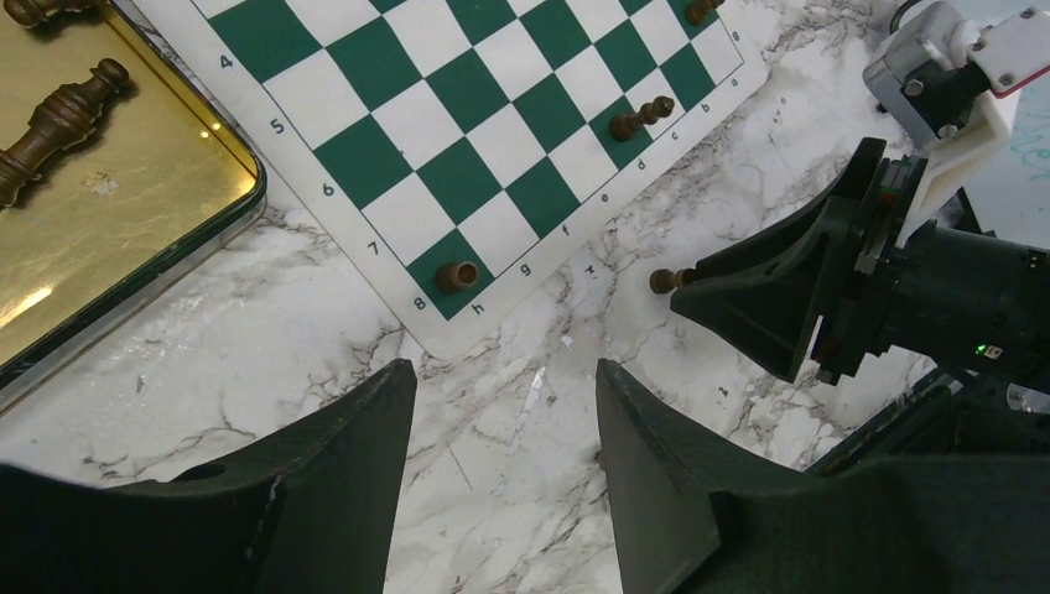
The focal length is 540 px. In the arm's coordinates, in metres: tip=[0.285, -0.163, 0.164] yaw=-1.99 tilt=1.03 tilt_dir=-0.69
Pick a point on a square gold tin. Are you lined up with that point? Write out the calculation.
Square gold tin: at (140, 201)
Spot straight below the gripper: (398, 363)
Offset right in the picture: about -0.117 m
Offset up in the picture: about 0.071 m
Picture right, in the arm's axes = (cos(yaw), sin(yaw)) = (cos(-1.99), sin(-1.99)) = (-0.407, -0.913)
Picture up, in the arm's axes = (-sin(yaw), cos(yaw)) = (0.913, -0.407)
Move = offset right * picture right + offset up * picture up = -0.117 * (-0.407, -0.913) + 0.071 * (0.913, -0.407) = (0.112, 0.078) m
New position = tip + move = (0.285, -0.163) + (0.112, 0.078) = (0.397, -0.085) m
Length of the move = sqrt(0.112^2 + 0.078^2) = 0.136 m
Lined up (within 0.02 m)? 0.136 >= 0.02, so no
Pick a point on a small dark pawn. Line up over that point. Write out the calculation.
Small dark pawn: at (628, 123)
Spot straight below the gripper: (398, 363)
Offset right in the picture: about 0.132 m
Offset up in the picture: about 0.148 m
Picture right, in the arm's axes = (cos(yaw), sin(yaw)) = (cos(-1.99), sin(-1.99)) = (-0.407, -0.913)
Picture up, in the arm's axes = (-sin(yaw), cos(yaw)) = (0.913, -0.407)
Move = offset right * picture right + offset up * picture up = 0.132 * (-0.407, -0.913) + 0.148 * (0.913, -0.407) = (0.081, -0.181) m
New position = tip + move = (0.285, -0.163) + (0.081, -0.181) = (0.366, -0.344) m
Length of the move = sqrt(0.081^2 + (-0.181)^2) = 0.198 m
Lined up before moving (within 0.02 m)? 0.198 >= 0.02, so no
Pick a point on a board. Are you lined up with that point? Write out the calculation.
Board: at (425, 110)
Spot straight below the gripper: (398, 363)
Offset right in the picture: about 0.009 m
Offset up in the picture: about 0.137 m
Picture right, in the arm's axes = (cos(yaw), sin(yaw)) = (cos(-1.99), sin(-1.99)) = (-0.407, -0.913)
Picture up, in the arm's axes = (-sin(yaw), cos(yaw)) = (0.913, -0.407)
Move = offset right * picture right + offset up * picture up = 0.009 * (-0.407, -0.913) + 0.137 * (0.913, -0.407) = (0.121, -0.064) m
New position = tip + move = (0.285, -0.163) + (0.121, -0.064) = (0.406, -0.227) m
Length of the move = sqrt(0.121^2 + (-0.064)^2) = 0.137 m
Lined up (within 0.02 m)? 0.137 >= 0.02, so no
